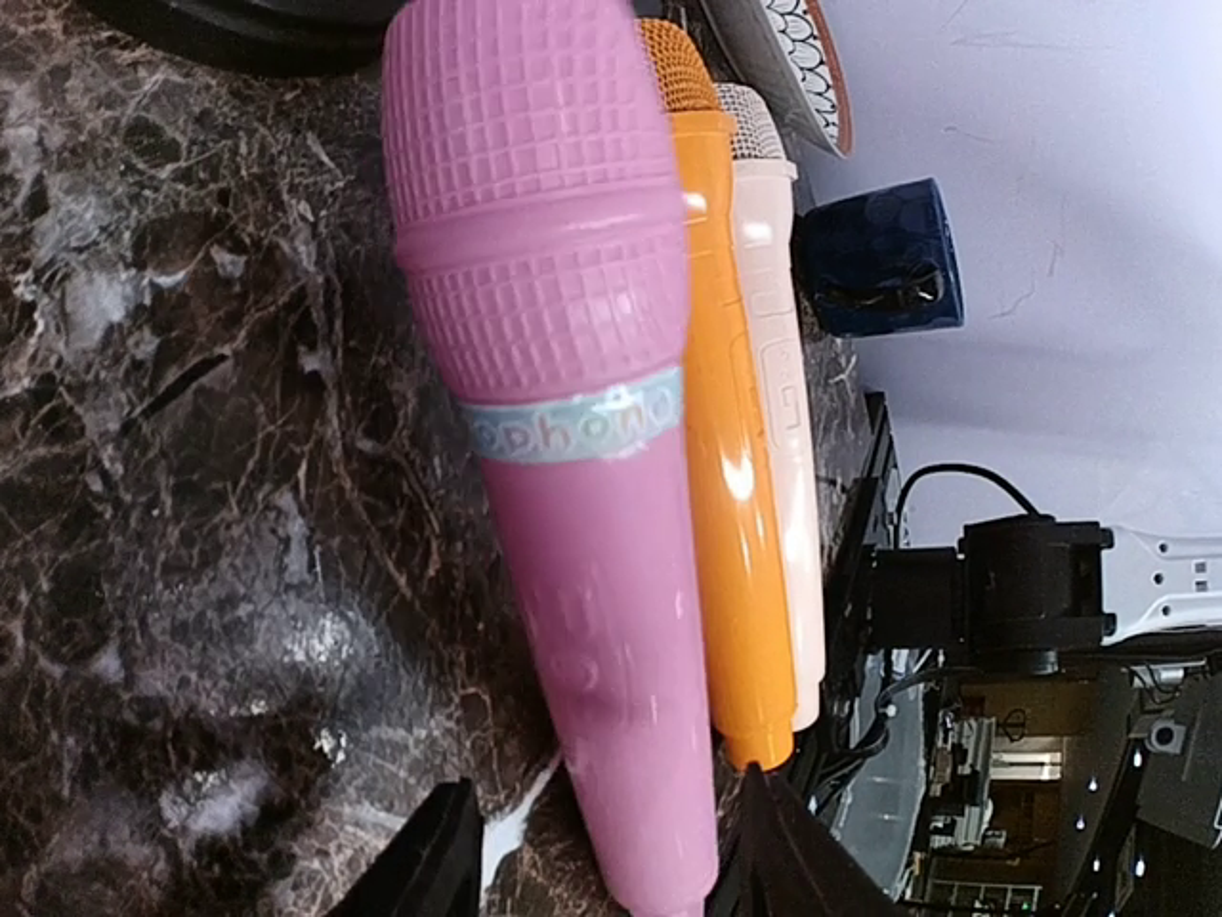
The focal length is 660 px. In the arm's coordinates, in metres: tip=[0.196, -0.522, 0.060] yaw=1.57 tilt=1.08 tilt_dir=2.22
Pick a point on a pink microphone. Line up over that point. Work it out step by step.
Pink microphone: at (537, 199)
Going straight down, the gripper lands at: (424, 758)
Gap right in the picture ≈ -0.027 m (measured in the arm's xy plane; from this camera angle, the point appears right of the landing spot)
Gap up in the picture ≈ 0.083 m
Picture right, in the arm's axes = (cos(yaw), sin(yaw)) = (cos(1.57), sin(1.57)) = (0.001, 1.000)
Picture up, in the arm's axes = (-sin(yaw), cos(yaw)) = (-1.000, 0.001)
Move = gap right · picture right + gap up · picture up = -0.027 · (0.001, 1.000) + 0.083 · (-1.000, 0.001) = (-0.083, -0.027) m
Target = tip + move = (0.196, -0.522) + (-0.083, -0.027) = (0.113, -0.549) m
Length of the move = √((-0.083)² + (-0.027)²) = 0.087 m
Lined up to begin with (within 0.02 m)? 0.087 ≥ 0.02, so no
